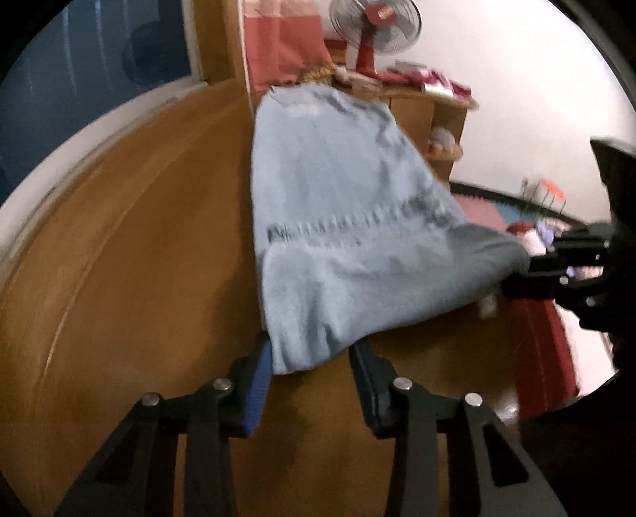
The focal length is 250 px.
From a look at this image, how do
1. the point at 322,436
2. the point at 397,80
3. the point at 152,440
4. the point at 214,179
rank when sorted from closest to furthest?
the point at 152,440, the point at 322,436, the point at 214,179, the point at 397,80

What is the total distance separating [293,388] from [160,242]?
0.641 feet

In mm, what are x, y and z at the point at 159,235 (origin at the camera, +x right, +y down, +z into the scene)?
(-163, -37, 224)

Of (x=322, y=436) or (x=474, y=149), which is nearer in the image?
(x=322, y=436)

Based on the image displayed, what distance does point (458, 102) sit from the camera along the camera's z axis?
2.499 feet

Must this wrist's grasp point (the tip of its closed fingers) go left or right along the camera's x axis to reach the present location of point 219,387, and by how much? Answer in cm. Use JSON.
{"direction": "left", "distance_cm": 3.3}

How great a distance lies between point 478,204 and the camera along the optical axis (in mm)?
1264

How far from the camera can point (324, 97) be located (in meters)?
0.467

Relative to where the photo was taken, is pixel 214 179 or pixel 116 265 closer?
pixel 116 265

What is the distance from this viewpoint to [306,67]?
849mm

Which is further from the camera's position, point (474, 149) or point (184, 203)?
point (474, 149)

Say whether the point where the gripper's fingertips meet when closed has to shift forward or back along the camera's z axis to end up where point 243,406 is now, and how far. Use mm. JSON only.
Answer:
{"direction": "back", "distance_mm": 61}

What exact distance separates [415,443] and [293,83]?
3.790ft

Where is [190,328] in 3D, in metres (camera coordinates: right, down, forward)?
(-0.089, 0.043, 0.161)

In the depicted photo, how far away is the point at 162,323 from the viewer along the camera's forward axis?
16.3 centimetres

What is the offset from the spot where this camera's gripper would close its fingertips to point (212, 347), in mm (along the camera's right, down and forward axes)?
(-68, 18, 21)

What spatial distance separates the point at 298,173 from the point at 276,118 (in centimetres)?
20.1

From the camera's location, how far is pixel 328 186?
9.55 inches

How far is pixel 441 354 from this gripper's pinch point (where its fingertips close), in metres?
0.084

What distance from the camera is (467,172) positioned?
1234mm

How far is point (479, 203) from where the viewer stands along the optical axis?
1.268 metres

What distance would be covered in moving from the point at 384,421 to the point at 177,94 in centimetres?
75.8

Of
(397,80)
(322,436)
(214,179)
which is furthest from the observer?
(397,80)

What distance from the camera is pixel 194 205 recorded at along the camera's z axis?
25.3cm

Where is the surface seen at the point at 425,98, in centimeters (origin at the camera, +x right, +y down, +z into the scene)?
(49.7, -75.5, 78.8)

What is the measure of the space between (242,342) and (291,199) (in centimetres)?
14.3

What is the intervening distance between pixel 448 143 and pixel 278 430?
1382 millimetres
